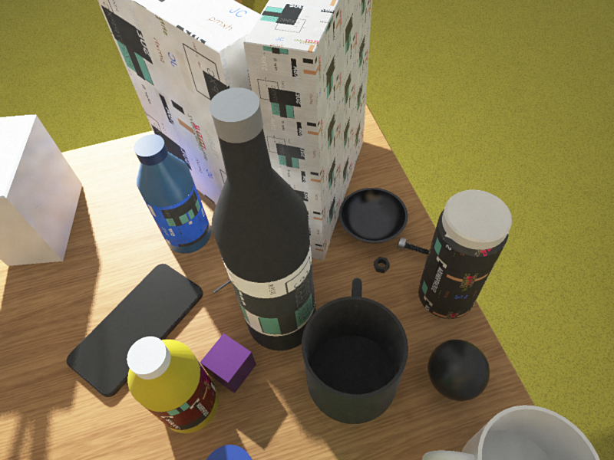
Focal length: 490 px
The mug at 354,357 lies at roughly 50.2 cm from the camera.
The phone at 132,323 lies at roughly 53.2 cm from the camera.
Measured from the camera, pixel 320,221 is 50.9 cm away.
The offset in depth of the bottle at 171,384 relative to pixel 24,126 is -15.4 cm.
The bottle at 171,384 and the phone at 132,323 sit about 16.4 cm from each other.
